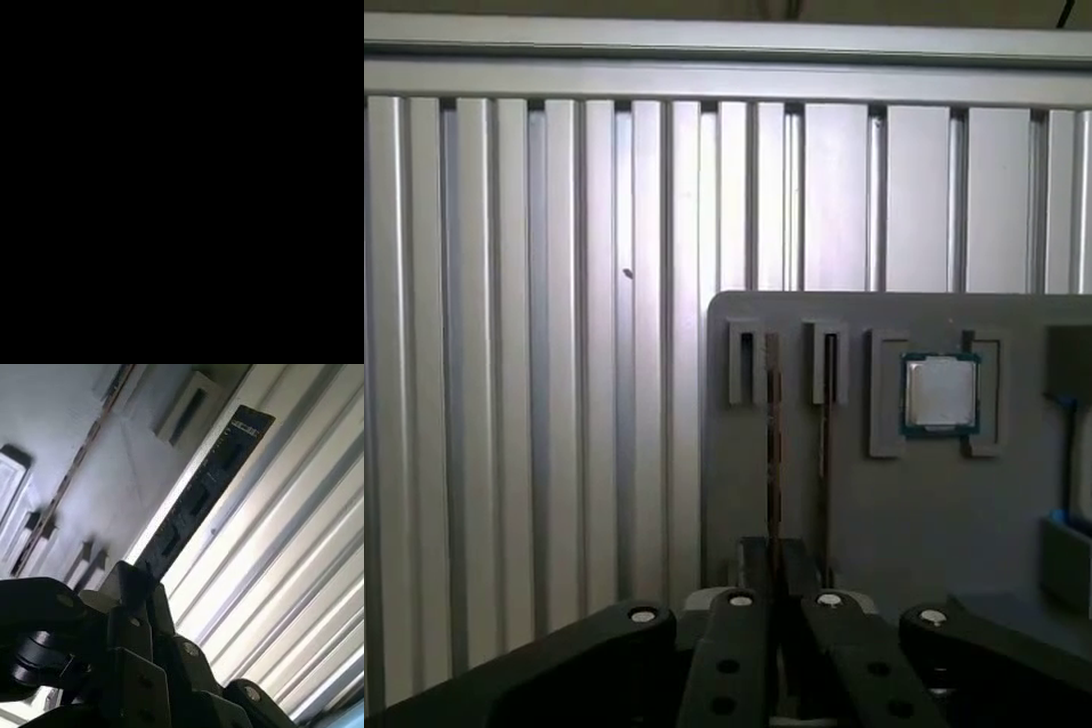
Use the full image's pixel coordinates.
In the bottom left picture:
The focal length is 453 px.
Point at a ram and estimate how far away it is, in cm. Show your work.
Position in the image: (205, 483)
Opposite edges: (147, 569), (257, 411)
Apparent span = sqrt((257 - 147)^2 + (569 - 411)^2) = 193 px
True span ≈ 5.9 cm
Depth = focal length * true span / apparent span = 453 * 5.9 / 193 = 13.8 cm
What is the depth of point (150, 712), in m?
0.082
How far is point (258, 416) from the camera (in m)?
0.131
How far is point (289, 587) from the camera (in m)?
0.290
